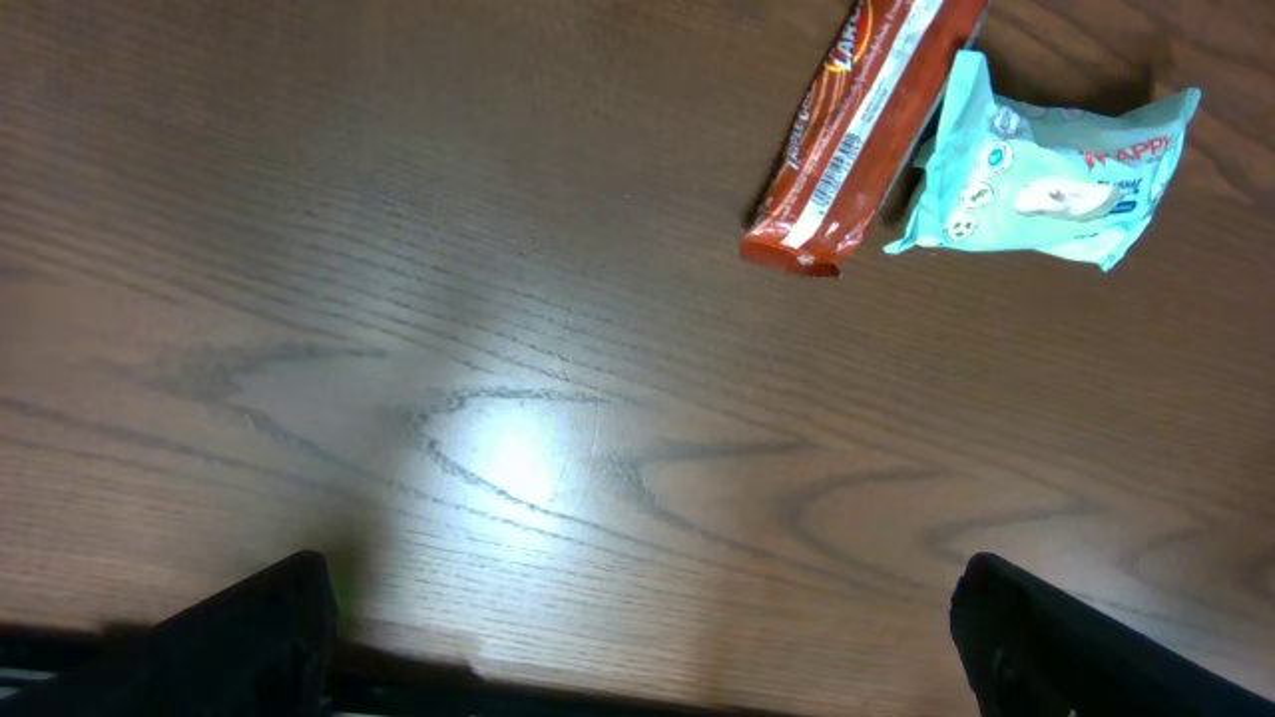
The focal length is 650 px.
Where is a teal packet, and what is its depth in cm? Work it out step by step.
Pixel: (1046, 176)
Opposite edges: (922, 150), (1161, 191)
Size in pixels = sqrt((1161 - 922)**2 + (191 - 150)**2) = 242 px
Physical size ~ 10.3 cm
Distance from the camera = focal length * physical size / size in pixels = 650 * 10.3 / 242 = 27.7 cm
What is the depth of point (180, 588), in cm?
34.2
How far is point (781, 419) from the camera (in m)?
0.340
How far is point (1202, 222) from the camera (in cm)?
32.1
